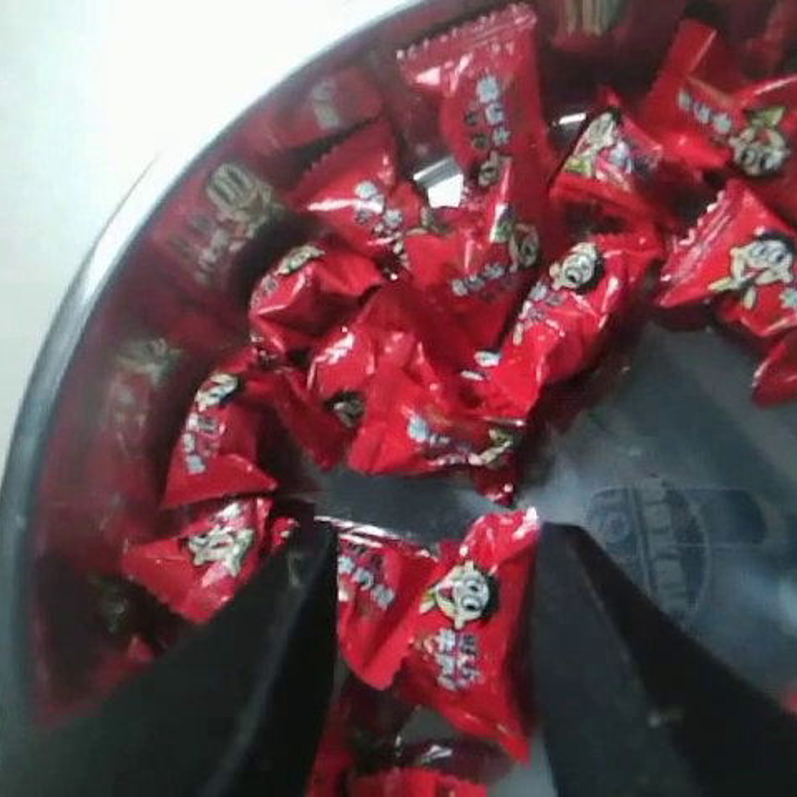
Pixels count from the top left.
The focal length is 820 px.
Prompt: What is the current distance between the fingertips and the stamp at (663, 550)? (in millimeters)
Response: roughly 58mm

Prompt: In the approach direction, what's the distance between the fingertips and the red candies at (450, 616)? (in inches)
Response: 1.0in in the pointing direction.

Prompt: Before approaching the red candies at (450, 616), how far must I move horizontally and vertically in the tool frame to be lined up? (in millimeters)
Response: Move the gripper 2mm right and 25mm down.

